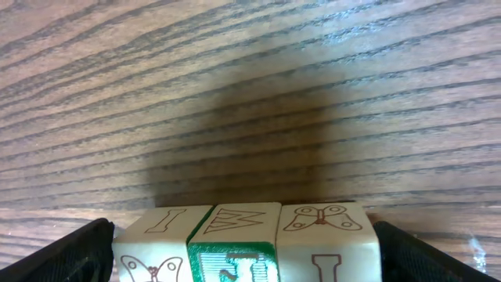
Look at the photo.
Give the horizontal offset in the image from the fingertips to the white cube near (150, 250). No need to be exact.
3 centimetres to the left or so.
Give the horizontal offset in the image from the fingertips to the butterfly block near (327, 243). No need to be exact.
2 centimetres to the right or so.
